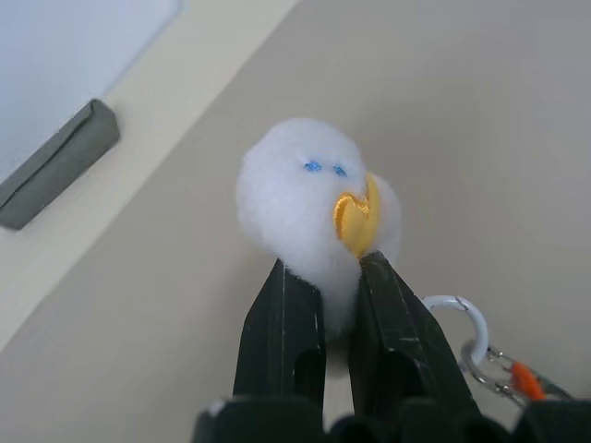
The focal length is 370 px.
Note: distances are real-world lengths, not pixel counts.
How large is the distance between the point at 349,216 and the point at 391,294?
1.8cm

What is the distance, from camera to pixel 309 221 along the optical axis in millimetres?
72

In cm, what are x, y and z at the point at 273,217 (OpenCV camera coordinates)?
(-0.4, -0.1, 7.4)

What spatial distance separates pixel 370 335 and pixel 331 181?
0.105ft

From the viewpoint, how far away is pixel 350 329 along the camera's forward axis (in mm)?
73

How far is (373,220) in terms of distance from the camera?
0.08 m

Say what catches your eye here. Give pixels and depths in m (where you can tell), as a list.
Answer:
- fluffy white zipper charm (305,197): 0.074 m
- white clip ring (462,317)

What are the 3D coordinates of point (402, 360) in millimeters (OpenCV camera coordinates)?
(18, 23, 61)

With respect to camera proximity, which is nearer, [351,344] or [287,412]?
[287,412]

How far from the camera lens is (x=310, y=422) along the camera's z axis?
0.167 ft

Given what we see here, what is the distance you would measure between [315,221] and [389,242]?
0.088 feet

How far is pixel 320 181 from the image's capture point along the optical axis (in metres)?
0.08

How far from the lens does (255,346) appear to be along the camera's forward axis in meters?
0.06

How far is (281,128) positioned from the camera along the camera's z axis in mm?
89

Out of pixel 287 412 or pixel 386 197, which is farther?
pixel 386 197

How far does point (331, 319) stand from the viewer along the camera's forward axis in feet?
0.23

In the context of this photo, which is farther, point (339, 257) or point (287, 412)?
point (339, 257)

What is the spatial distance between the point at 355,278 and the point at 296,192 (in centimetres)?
2.1
